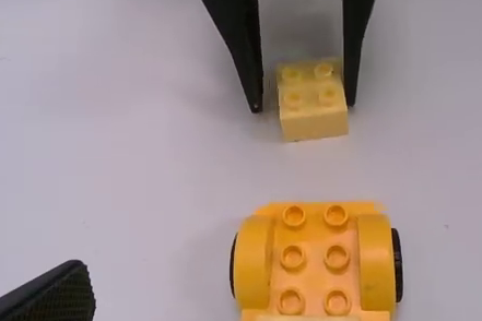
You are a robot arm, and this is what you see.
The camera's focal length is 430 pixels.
Q1. Hey, is the hand aimed at the car to within about 2.6 cm? Reply YES or NO.
A1. NO

Q2. How far forward along the approach axis does the car sit relative to the gripper's fingertips? Answer in centimetres. Roughly is fine. Digits only.
A2. 4

